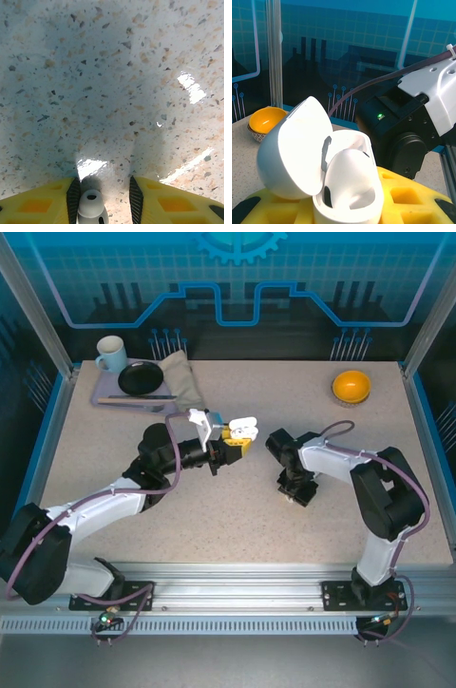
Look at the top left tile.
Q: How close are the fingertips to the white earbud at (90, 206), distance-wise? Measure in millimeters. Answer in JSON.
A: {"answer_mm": 12}
